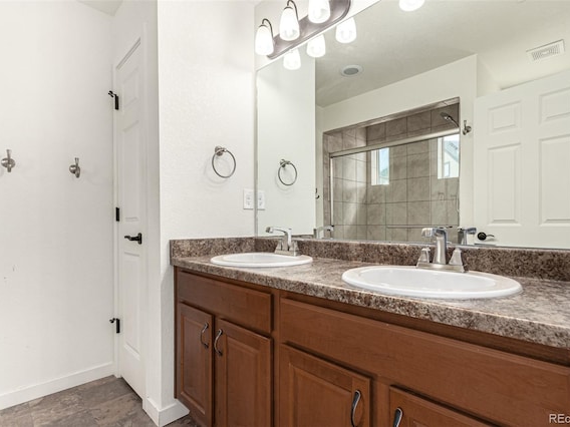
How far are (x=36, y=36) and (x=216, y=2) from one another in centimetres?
109

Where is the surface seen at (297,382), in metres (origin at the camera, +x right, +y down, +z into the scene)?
(0.04, 0.53, 0.98)

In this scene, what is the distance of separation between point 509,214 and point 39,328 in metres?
2.45

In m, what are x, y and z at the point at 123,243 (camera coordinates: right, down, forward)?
(-1.03, 0.19, 2.05)

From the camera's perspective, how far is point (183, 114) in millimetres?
1674

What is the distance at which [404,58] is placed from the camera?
1391mm

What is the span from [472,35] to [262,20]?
1.25 m

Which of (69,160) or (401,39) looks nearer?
(401,39)

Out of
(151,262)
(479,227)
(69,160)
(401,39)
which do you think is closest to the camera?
(479,227)

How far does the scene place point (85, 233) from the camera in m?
2.07

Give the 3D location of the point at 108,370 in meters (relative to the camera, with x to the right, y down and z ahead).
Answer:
(-1.16, 1.03, 2.11)

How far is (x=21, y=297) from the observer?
6.04 ft

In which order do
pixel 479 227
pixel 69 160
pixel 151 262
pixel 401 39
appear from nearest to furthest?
pixel 479 227 < pixel 401 39 < pixel 151 262 < pixel 69 160

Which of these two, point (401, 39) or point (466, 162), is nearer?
point (466, 162)

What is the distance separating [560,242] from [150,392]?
1906mm

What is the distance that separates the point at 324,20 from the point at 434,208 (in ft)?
3.61

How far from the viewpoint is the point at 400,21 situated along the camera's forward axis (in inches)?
54.9

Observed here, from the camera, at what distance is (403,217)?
1343 millimetres

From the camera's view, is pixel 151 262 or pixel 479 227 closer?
pixel 479 227

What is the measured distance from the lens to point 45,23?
1.94m

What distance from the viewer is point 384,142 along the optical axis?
1.43 meters

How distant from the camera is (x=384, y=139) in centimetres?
144

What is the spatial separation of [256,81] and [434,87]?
3.70 ft
